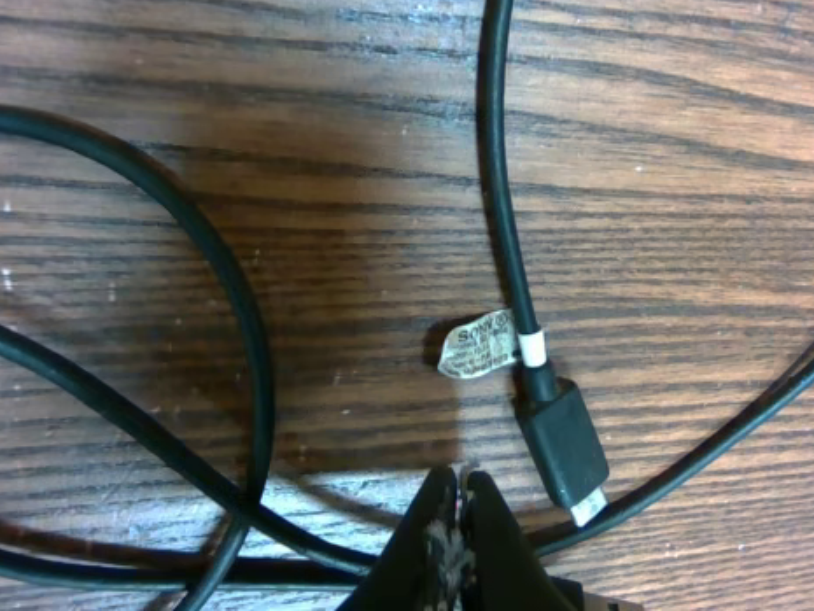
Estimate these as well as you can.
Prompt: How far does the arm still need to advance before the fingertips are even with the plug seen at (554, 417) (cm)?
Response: About 1 cm, forward only.

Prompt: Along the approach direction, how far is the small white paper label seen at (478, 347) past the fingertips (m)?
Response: Still 0.01 m.

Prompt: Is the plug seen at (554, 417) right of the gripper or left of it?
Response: Right, as far as I can tell.

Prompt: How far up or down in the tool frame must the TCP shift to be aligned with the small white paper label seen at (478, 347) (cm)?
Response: The gripper should go 2 cm up.

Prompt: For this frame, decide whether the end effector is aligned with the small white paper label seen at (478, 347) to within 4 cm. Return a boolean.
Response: True

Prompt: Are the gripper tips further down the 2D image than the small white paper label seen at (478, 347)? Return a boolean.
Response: True.

